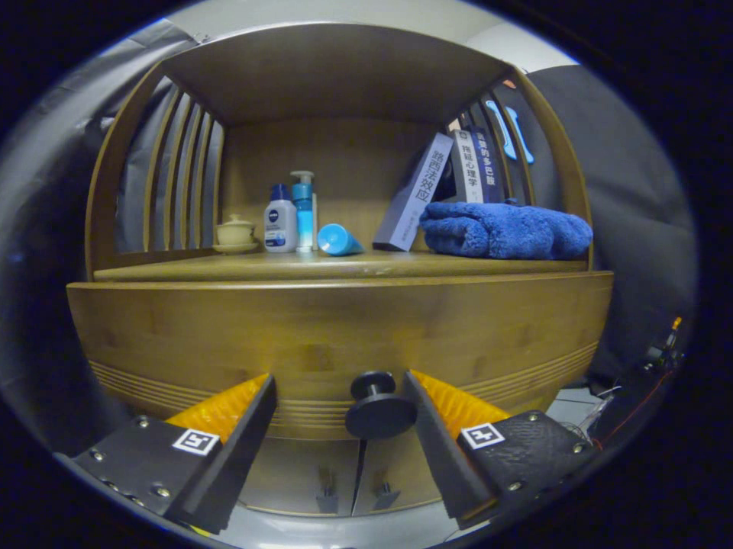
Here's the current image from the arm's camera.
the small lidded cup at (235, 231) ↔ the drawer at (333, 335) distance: 0.335 meters
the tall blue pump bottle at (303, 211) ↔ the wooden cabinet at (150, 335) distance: 0.348 meters
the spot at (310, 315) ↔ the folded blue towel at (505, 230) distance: 0.167 meters
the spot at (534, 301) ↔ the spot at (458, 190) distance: 0.288 meters
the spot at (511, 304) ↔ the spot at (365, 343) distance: 0.108 meters
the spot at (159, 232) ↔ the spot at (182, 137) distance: 0.187 meters
